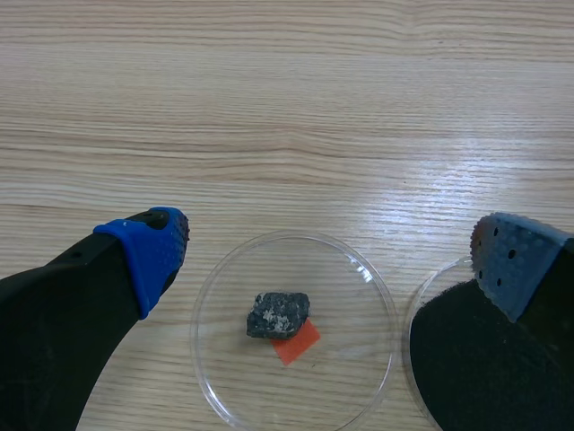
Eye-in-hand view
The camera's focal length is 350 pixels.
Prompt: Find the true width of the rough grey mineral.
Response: ~2.7 centimeters

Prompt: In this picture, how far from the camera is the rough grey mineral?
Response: ~14.6 centimeters

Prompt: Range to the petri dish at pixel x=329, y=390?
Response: ~15.6 centimeters

